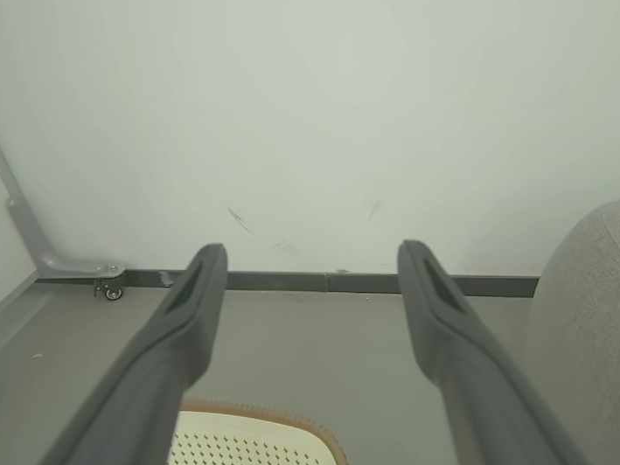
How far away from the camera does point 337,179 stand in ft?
2.683

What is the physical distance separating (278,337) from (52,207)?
61.9 cm

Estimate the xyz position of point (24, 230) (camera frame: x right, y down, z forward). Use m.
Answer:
(-0.664, -0.006, 0.978)

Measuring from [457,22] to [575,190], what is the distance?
33.9 cm

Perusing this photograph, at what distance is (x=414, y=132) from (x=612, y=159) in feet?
1.013

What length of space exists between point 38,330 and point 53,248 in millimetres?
212

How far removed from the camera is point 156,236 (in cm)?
97.4

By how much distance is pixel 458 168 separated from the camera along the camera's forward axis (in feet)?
2.504

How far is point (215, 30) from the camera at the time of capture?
2.393 feet

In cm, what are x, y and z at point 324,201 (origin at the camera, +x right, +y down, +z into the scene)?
(2.9, -5.9, 84.6)

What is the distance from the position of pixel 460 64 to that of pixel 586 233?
33.9 centimetres

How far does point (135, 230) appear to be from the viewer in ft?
3.208

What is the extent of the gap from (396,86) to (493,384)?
701mm

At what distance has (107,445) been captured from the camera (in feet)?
0.204

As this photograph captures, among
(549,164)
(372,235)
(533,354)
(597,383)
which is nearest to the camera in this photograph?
(597,383)

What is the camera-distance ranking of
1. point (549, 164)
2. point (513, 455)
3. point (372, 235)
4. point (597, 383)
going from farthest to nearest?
point (372, 235) > point (549, 164) > point (597, 383) > point (513, 455)

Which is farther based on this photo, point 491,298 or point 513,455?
point 491,298

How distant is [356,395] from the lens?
719 mm

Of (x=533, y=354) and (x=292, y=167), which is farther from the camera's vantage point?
(x=292, y=167)

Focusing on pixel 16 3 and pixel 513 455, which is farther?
pixel 16 3

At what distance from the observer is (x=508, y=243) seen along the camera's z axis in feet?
2.682

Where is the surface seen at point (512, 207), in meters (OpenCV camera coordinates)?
(0.355, -0.042, 0.781)

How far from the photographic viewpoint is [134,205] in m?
0.943
